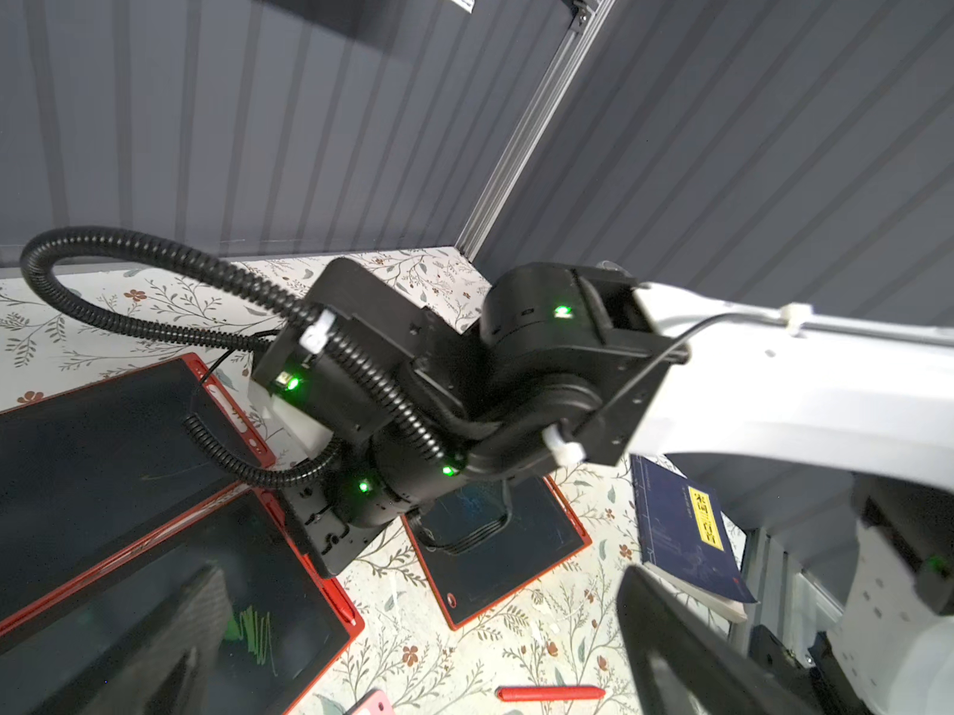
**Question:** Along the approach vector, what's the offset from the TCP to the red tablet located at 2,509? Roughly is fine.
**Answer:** 13 centimeters ahead.

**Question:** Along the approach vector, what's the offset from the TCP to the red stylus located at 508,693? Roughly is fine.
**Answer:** 11 centimeters ahead.

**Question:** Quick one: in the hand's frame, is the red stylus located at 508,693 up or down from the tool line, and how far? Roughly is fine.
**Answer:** It's 29 centimeters down in the gripper's frame.

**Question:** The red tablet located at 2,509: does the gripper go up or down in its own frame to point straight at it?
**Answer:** It's down in the gripper's frame.

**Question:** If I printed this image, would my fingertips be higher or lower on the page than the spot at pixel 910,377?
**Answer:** The fingertips are lower in the image.

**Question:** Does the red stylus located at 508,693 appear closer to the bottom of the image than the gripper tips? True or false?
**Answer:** True.

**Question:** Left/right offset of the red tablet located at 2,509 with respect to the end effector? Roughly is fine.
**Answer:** It comes to 28 centimeters to the left.

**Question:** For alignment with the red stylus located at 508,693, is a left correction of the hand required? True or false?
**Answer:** false

